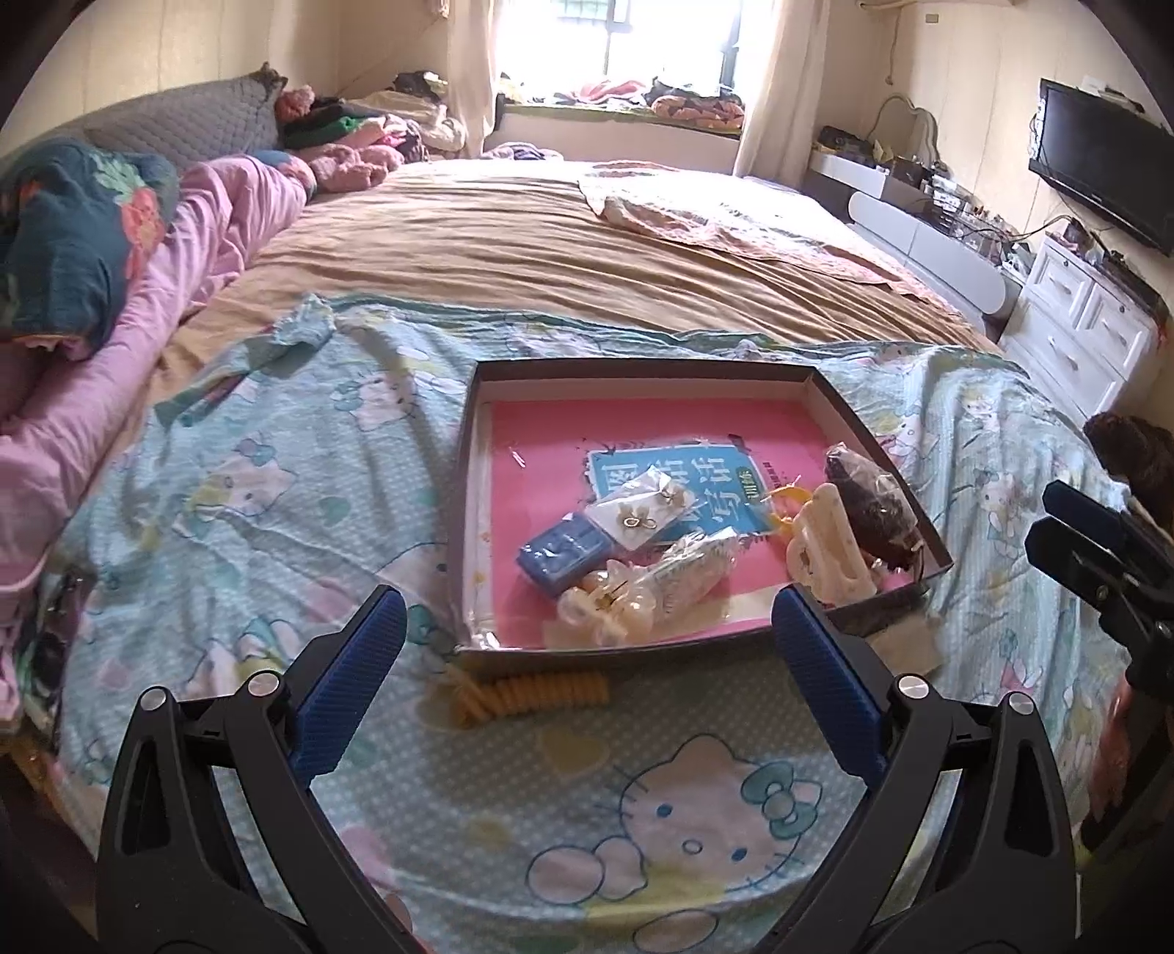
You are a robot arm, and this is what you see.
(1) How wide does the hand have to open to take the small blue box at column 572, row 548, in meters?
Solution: Around 0.031 meters
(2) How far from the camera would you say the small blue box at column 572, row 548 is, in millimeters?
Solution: Around 233 millimeters
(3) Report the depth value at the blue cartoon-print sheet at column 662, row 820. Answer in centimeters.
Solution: Around 15.5 centimeters
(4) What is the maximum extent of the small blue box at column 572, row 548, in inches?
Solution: Around 1.8 inches
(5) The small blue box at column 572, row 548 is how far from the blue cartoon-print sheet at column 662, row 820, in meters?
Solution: Around 0.145 meters
